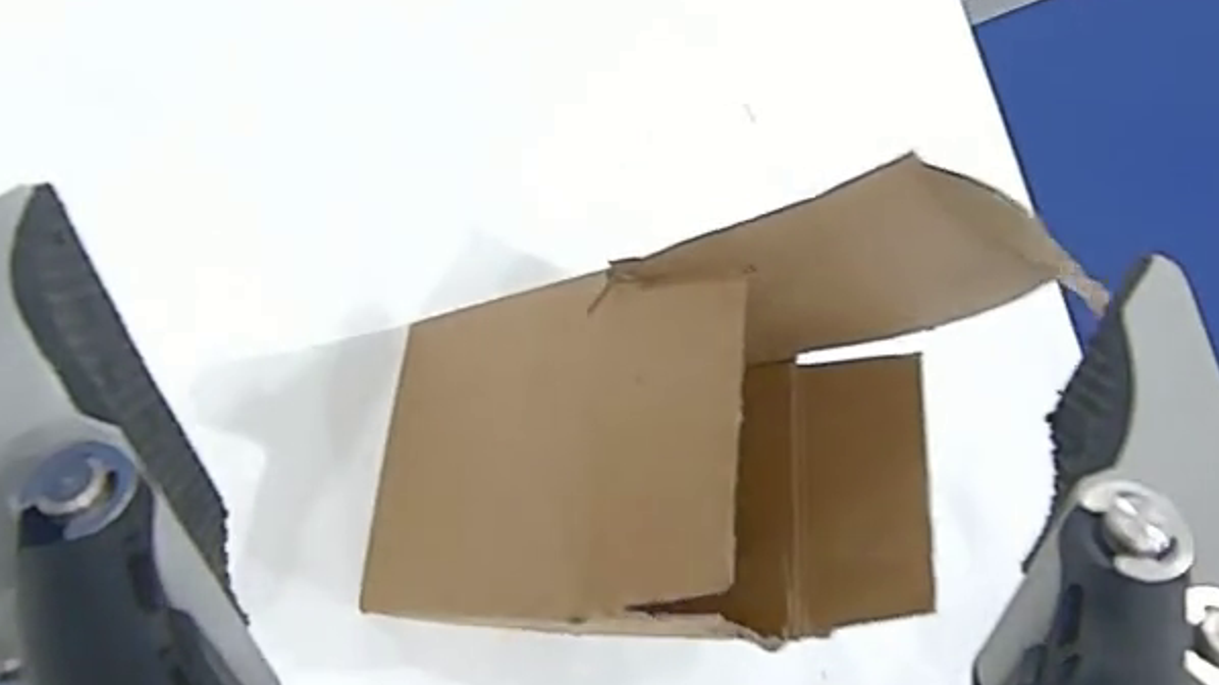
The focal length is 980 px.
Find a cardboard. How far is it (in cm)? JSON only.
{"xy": [620, 451], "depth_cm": 22.3}
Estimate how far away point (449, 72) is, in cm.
31.6
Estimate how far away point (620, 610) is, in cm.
20.7
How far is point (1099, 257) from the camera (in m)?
1.156
